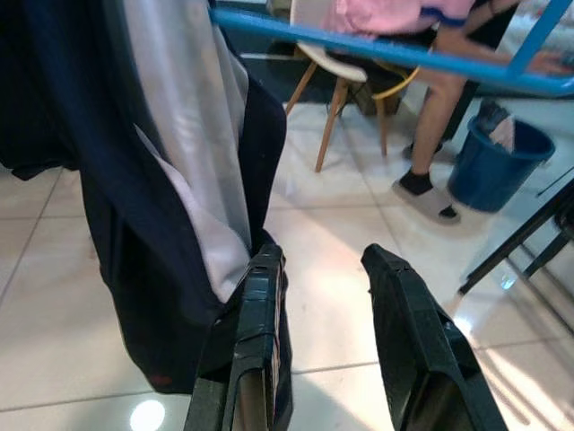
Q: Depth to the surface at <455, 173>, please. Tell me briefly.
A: Close to 47.2 in.
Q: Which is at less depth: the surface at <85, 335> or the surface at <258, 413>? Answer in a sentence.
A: It's the surface at <258, 413>.
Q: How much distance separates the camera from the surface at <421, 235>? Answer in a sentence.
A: It's about 42.4 in away.
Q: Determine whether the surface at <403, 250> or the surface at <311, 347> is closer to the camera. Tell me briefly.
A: Going with the surface at <311, 347>.
